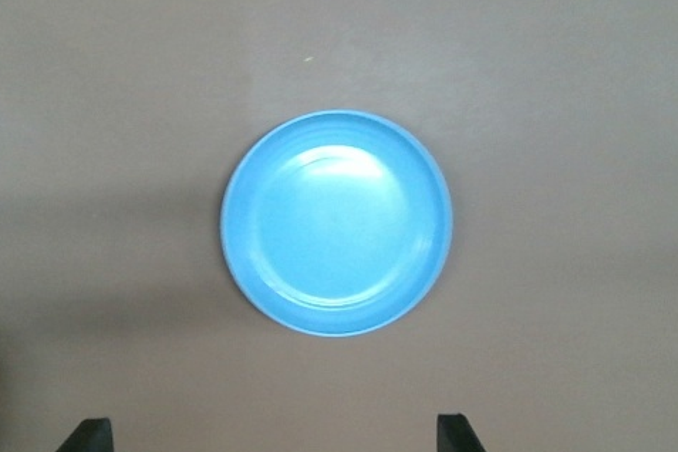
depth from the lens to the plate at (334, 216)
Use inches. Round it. 19 in.
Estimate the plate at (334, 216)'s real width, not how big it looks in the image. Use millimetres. Best guess: 199 mm.
